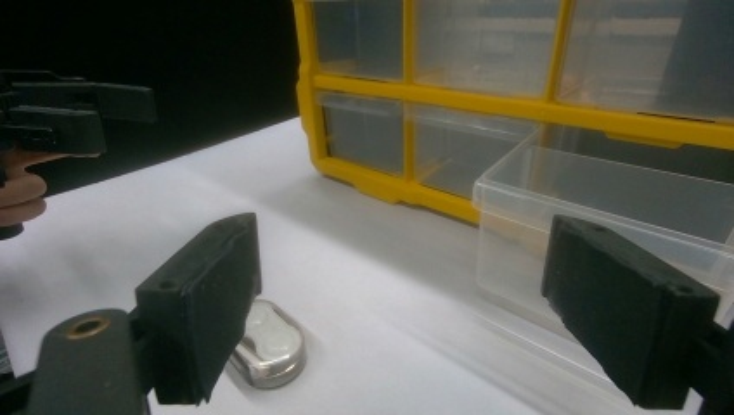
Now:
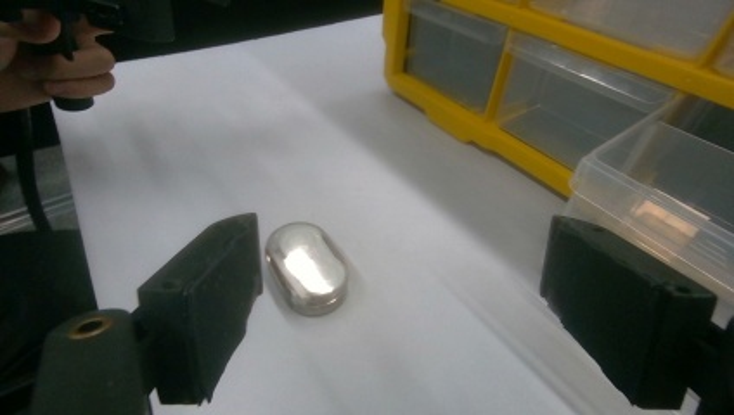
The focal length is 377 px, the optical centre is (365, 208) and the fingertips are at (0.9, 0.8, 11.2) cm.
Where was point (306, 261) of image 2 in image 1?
[260, 335]
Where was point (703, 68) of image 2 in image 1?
[549, 102]
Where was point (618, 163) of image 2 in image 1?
[513, 181]
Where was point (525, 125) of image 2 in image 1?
[442, 177]
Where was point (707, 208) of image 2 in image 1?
[605, 207]
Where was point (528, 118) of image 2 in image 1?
[444, 171]
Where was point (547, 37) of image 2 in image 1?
[434, 102]
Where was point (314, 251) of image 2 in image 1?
[266, 324]
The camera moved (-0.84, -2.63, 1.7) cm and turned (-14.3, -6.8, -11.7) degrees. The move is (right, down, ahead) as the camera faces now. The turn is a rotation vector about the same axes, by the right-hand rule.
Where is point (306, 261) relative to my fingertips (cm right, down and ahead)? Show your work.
Match in image 1: (260, 335)
Lens distortion: small
With the camera's turn undone = (260, 335) rotated by (14.3, 6.8, 11.7) degrees = (298, 217)
Shift in y = 217 - 261 = -44 px
Pixels from centre = 217 - 208 = 9 px
Depth = (focal length * move down - pixels from centre * move ahead) / shift = (377 * (-2.63) - 9 * 1.7) / (-44) = (-991.51 - 15.3) / (-44) = -1006.81 / (-44) = 22.9 cm
Right of the camera = (x - centre x) * depth / focal length = (306 - 365) * 22.9 / 377 = -3.6 cm
Down from the camera = (y - centre y) * depth / focal length = (261 - 208) * 22.9 / 377 = 3.2 cm
Offset = (right, down, depth) - fingertips = (-3.6, 3.2, 22.9) - (0.9, 0.8, 11.2) = (-4.5, 2.4, 11.7) cm
Between the fingers? no
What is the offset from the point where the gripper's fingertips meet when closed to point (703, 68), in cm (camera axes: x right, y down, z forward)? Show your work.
Match in image 1: (549, 102)
Lens distortion: small
With the camera's turn undone = (549, 102) rotated by (14.3, 6.8, 11.7) degrees = (663, 32)
Shift in x = 663 - 703 = -40 px
Pixels from centre = 663 - 365 = 298 px
Depth = (focal length * move right - pixels from centre * move ahead) / shift = (377 * (-0.84) - 298 * 1.7) / (-40) = (-316.68 - 506.6) / (-40) = -823.28 / (-40) = 20.6 cm
Right of the camera ~ 18.7 cm
Down from the camera ~ -7.7 cm
Offset = (right, down, depth) - fingertips = (18.7, -7.7, 20.6) - (0.9, 0.8, 11.2) = (17.8, -8.5, 9.4) cm
Between the fingers? no
